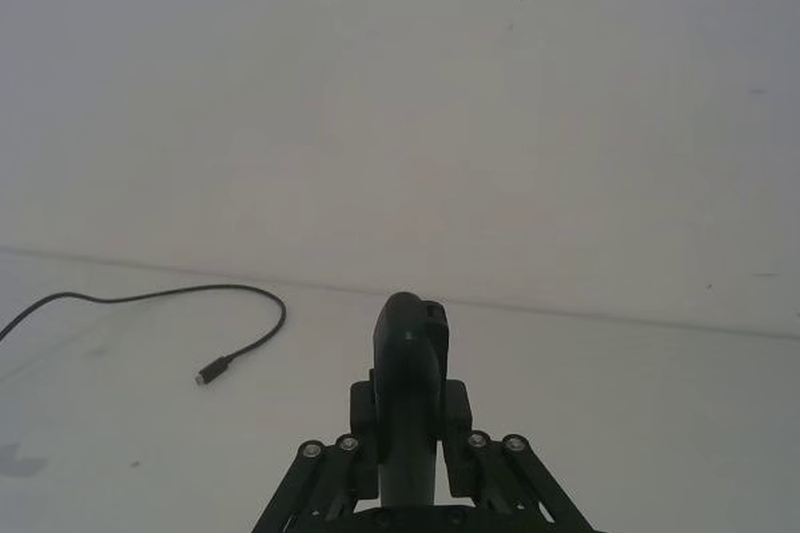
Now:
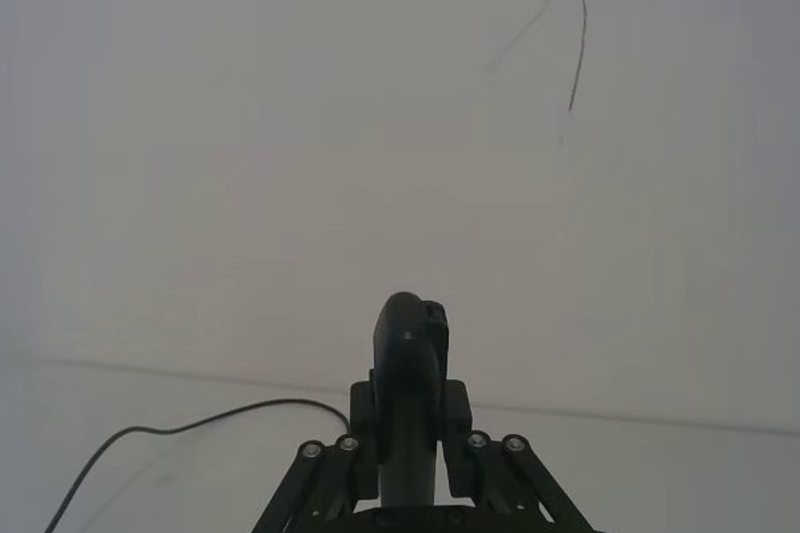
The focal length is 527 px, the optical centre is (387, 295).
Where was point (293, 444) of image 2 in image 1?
[233, 323]
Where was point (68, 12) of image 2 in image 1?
out of view
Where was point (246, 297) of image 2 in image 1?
[186, 180]
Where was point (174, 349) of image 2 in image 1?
[110, 234]
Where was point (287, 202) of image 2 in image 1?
[231, 78]
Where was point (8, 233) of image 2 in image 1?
out of view
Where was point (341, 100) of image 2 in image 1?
out of view
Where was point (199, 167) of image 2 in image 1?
[134, 33]
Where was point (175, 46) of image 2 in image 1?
out of view
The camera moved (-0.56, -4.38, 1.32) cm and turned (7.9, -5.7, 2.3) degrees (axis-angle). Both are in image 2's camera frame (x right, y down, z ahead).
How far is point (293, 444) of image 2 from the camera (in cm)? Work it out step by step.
Same point in image 1: (233, 323)
Lens distortion: small
Corrected for the turn = (233, 323) rotated by (-7.9, 5.7, -2.3) degrees = (289, 400)
Parallax in y = 400 - 444 = -44 px
Pixels from centre = 400 - 295 = 105 px
Depth = (focal length · move down - pixels from centre · move ahead) / parallax = (527 · (-4.38) - 105 · 1.32) / (-44) = (-2308.26 - 138.6) / (-44) = -2446.86 / (-44) = 55.6 cm
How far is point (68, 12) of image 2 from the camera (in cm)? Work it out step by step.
Same point in image 1: out of view, so can't triangulate
Estimated depth ≈ 57.6 cm
